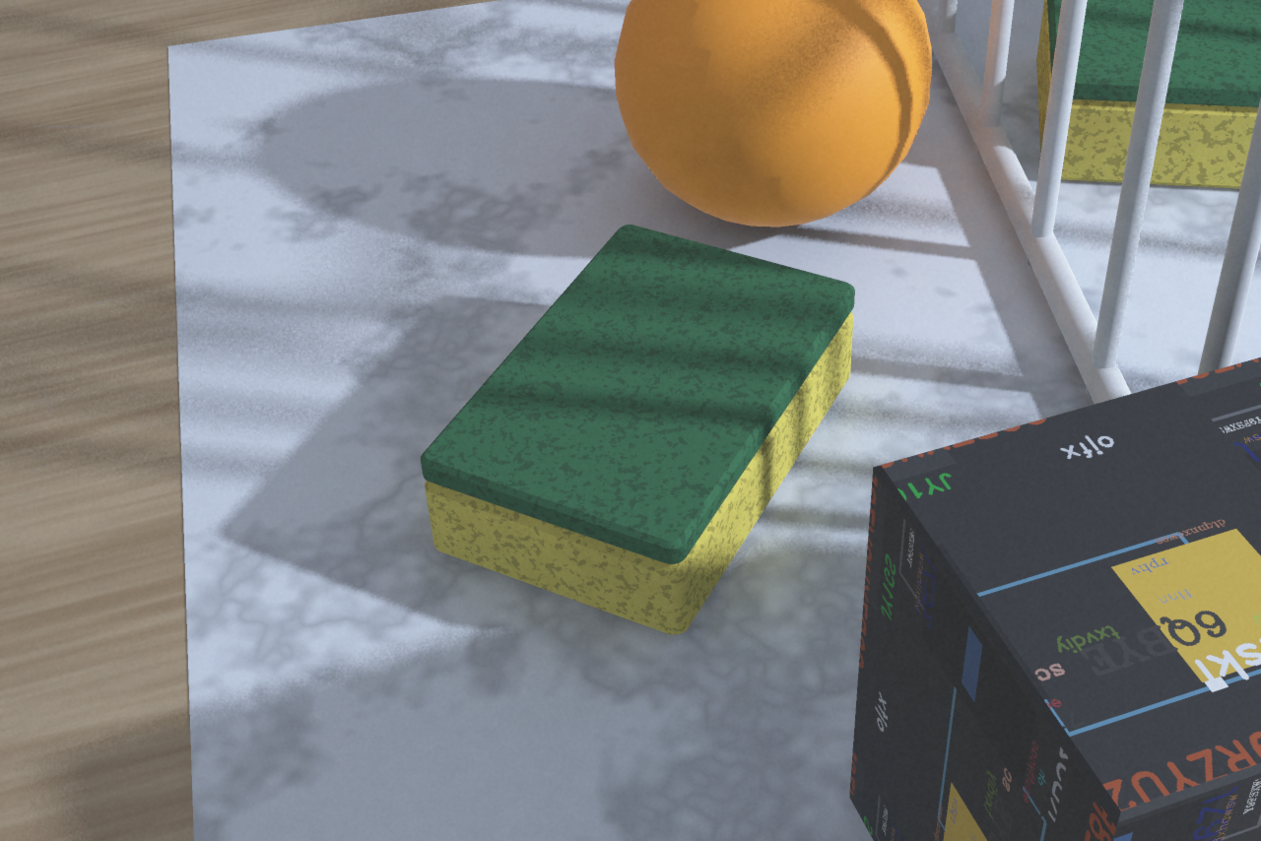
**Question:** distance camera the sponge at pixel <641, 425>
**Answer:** 340 mm

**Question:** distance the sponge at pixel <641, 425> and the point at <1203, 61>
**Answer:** 184 mm

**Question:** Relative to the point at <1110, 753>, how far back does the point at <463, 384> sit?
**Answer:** 181 mm

